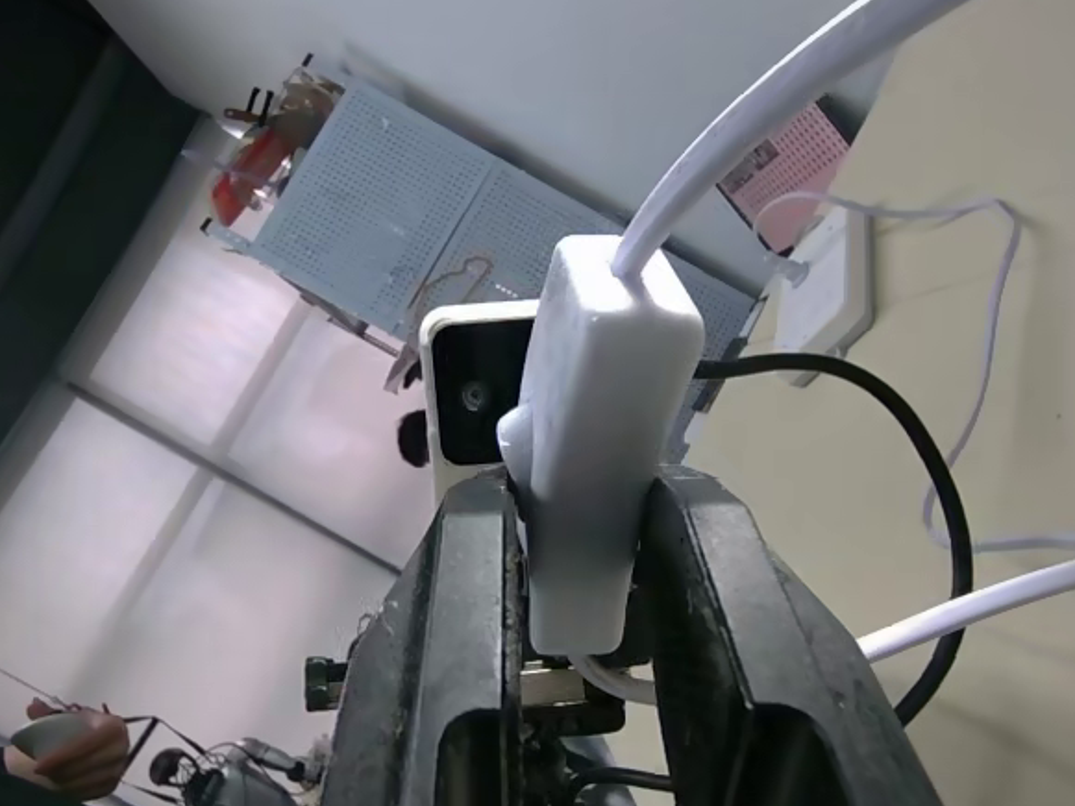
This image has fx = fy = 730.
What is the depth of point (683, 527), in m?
0.076
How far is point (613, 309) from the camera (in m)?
0.078
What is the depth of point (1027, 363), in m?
0.351
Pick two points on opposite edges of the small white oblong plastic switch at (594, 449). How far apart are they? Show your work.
Actual span ≈ 2.1 cm
Edge pixels: (499, 422), (656, 467)
Span in the image = √((656 − 499)² + (467 − 422)²) = 163 px
